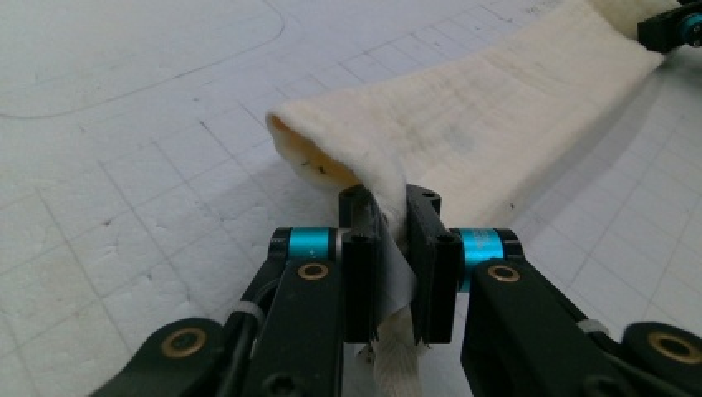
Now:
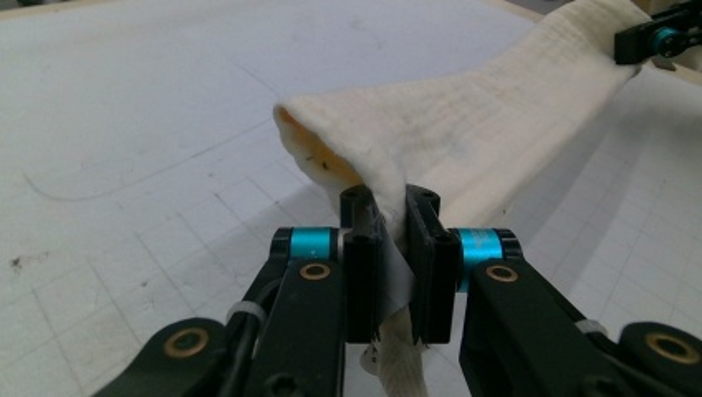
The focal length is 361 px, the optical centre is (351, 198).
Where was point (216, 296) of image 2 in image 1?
[195, 242]
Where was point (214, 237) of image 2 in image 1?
[197, 172]
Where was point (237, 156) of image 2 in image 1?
[229, 80]
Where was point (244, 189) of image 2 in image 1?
[236, 118]
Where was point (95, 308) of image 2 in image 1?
[42, 248]
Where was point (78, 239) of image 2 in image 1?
[26, 164]
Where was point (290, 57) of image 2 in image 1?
out of view
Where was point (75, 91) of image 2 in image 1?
out of view
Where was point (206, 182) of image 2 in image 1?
[190, 108]
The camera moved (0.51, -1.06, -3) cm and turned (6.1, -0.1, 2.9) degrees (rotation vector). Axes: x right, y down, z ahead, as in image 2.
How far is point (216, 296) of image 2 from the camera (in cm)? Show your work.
Match in image 1: (195, 242)
Lens distortion: small
With the camera's turn undone = (195, 242) rotated by (-6.1, 0.1, -2.9) degrees = (196, 290)
Disparity in x = 196 - 216 = -20 px
Pixels from centre = 196 - 351 = -155 px
Depth = (focal length · move right - pixels from centre · move ahead) / disparity = (361 · 0.51 - (-155) · (-3)) / (-20) = (184.11 - 465) / (-20) = -280.89 / (-20) = 14.0 cm
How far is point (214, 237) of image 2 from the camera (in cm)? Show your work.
Match in image 1: (197, 172)
Lens distortion: small
With the camera's turn undone = (197, 172) rotated by (-6.1, 0.1, -2.9) degrees = (198, 218)
Disparity in y = 218 - 237 = -19 px
Pixels from centre = 218 - 198 = 20 px
Depth = (focal length · move down - pixels from centre · move ahead) / disparity = (361 · (-1.06) - 20 · (-3)) / (-19) = (-382.66 - (-60)) / (-19) = -322.66 / (-19) = 17.0 cm
